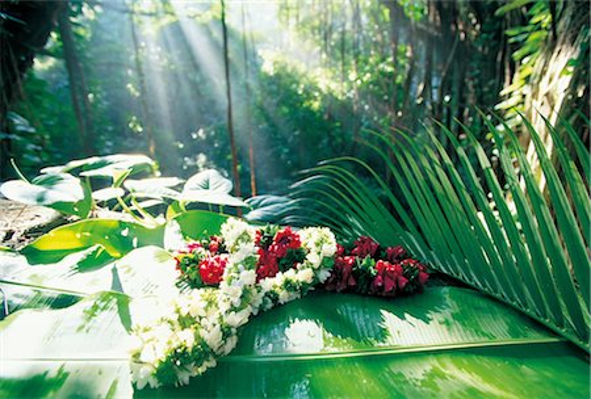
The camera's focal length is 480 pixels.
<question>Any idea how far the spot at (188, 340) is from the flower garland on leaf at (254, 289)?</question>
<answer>roughly 14.8 centimetres</answer>
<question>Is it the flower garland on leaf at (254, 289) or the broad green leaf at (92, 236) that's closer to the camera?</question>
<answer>the flower garland on leaf</answer>
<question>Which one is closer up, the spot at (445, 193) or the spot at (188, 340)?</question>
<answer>the spot at (188, 340)</answer>
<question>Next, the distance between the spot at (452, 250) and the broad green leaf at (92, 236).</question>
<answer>roughly 61.8 centimetres</answer>
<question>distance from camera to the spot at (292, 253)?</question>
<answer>roughly 77.2 centimetres</answer>
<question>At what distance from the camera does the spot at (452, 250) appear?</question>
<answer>roughly 79.8 centimetres</answer>
